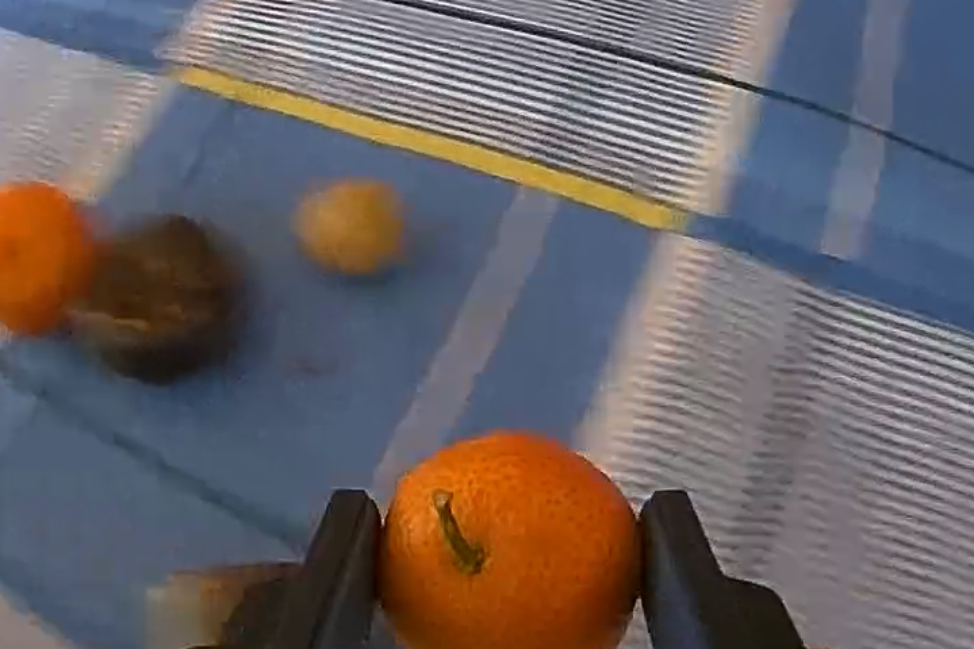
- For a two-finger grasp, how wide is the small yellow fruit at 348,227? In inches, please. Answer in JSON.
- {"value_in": 1.1}
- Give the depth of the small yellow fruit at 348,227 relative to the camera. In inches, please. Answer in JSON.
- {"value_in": 7.9}
